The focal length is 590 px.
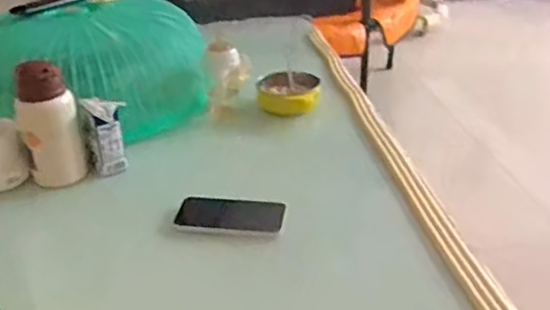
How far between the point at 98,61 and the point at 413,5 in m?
1.214

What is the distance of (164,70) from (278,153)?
255 mm

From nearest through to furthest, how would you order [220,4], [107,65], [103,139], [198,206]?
1. [198,206]
2. [103,139]
3. [107,65]
4. [220,4]

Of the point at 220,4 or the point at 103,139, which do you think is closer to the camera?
the point at 103,139

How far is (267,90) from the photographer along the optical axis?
1.076 metres

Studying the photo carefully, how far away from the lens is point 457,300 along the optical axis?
64.0 cm

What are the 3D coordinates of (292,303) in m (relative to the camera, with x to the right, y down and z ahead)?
(0.023, 0.186, 0.736)

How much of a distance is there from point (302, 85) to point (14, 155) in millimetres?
506

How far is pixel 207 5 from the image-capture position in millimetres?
2026

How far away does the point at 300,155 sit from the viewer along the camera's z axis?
105.8 cm

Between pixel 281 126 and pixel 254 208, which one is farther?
pixel 281 126

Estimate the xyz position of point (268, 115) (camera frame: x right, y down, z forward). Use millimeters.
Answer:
(-12, -72, 1071)

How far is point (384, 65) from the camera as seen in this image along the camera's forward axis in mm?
2294

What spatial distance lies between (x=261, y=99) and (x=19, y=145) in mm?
415

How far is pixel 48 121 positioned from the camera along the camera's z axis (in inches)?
32.31

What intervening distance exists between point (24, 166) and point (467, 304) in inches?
24.80

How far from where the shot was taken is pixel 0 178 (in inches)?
33.40

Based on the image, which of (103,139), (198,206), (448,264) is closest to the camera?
(448,264)

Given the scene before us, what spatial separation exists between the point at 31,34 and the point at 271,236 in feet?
1.929

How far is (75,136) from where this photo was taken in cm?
85.4

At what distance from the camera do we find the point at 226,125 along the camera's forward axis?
107.9cm

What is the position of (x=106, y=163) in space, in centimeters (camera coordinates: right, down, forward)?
(-25.0, 1.2, 87.5)

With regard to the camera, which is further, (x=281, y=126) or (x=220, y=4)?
(x=220, y=4)
